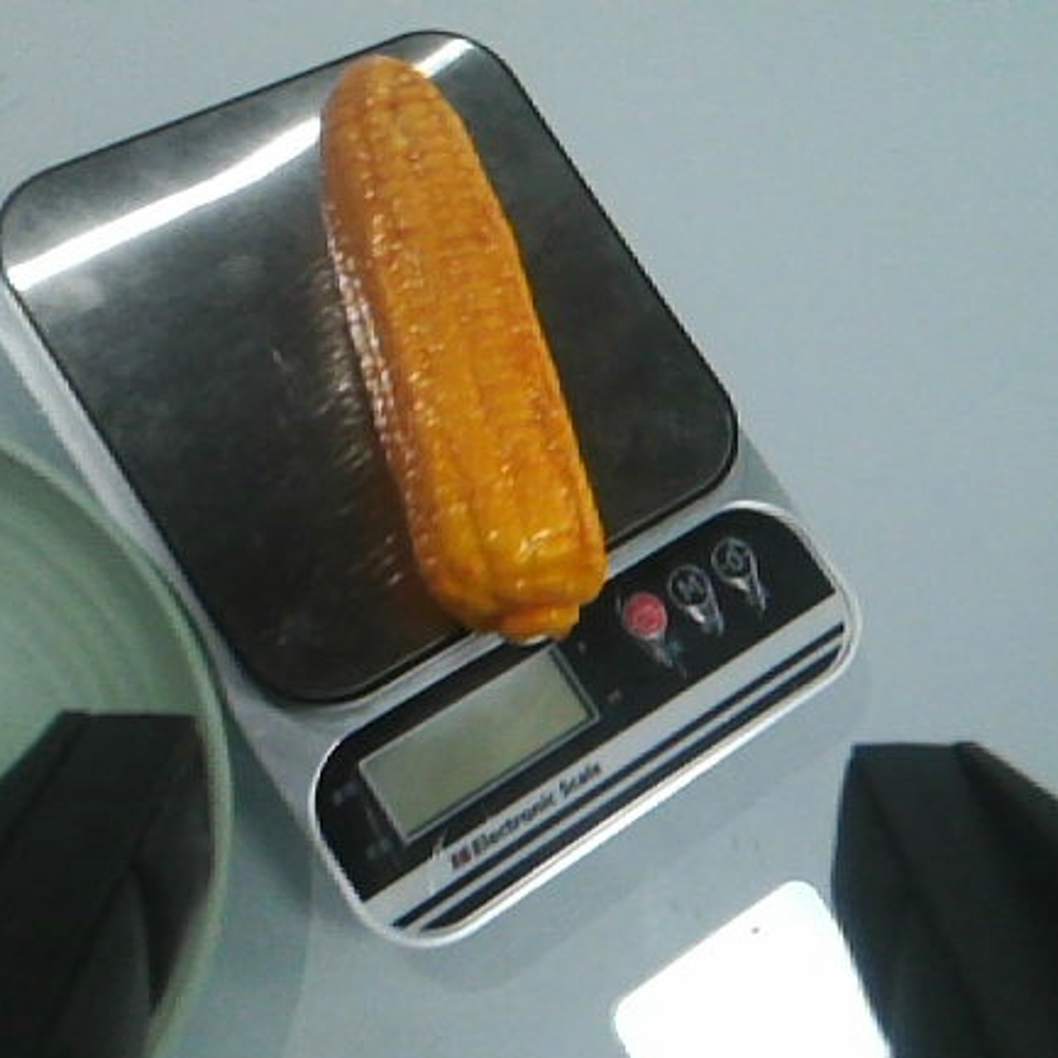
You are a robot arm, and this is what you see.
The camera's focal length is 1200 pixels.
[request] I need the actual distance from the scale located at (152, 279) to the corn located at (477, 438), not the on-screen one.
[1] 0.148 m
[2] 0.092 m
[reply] 2
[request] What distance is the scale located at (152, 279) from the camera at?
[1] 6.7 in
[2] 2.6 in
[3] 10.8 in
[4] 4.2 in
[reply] 3
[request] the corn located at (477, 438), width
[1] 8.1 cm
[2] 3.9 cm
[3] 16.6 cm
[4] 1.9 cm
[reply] 2
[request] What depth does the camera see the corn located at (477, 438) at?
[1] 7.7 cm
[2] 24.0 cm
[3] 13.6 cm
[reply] 2
